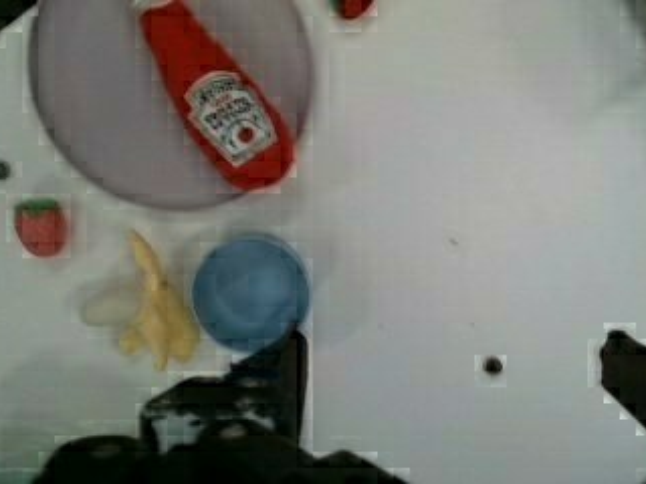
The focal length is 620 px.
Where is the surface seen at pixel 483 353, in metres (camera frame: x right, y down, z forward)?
(0.143, 0.100, 0.556)

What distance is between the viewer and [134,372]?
55.7 centimetres

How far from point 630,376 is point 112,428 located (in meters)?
0.49

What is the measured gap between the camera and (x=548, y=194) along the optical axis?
56.6 centimetres

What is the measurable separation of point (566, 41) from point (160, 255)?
0.41m

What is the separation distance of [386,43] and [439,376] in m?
0.30

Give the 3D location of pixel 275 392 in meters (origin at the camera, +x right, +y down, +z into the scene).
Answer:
(-0.009, 0.029, 0.119)

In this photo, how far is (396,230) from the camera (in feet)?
1.85

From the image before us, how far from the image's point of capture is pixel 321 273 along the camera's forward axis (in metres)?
0.56

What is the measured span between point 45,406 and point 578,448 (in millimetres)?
467

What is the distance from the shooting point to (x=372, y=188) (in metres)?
0.57

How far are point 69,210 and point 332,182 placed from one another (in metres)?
0.23

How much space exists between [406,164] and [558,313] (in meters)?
0.19

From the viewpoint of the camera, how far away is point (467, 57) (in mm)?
561

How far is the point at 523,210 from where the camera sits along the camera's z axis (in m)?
0.57

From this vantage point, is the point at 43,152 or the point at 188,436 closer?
the point at 188,436

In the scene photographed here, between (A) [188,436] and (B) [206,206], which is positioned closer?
(A) [188,436]

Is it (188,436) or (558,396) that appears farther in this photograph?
(558,396)

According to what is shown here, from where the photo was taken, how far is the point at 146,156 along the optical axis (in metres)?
0.54

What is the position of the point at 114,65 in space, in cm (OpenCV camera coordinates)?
(-17.5, -14.9, 52.6)

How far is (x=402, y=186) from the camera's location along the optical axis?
56.8cm
